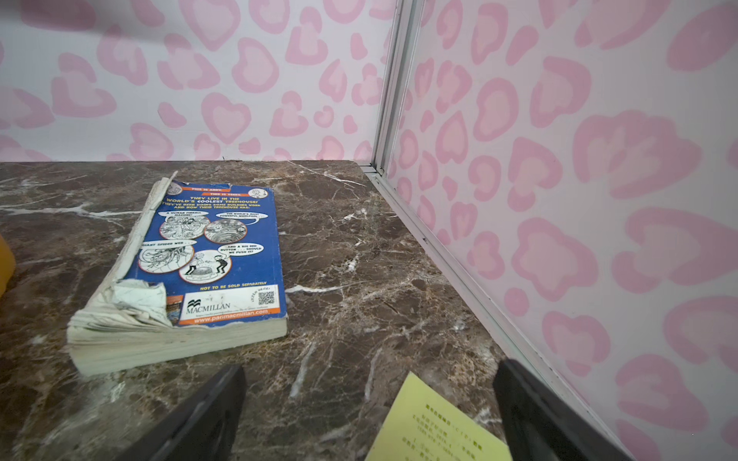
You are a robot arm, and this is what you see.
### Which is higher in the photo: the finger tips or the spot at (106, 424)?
the finger tips

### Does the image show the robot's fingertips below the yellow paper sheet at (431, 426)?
no

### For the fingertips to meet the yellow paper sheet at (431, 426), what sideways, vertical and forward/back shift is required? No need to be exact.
5 centimetres to the right / 11 centimetres down / 4 centimetres forward

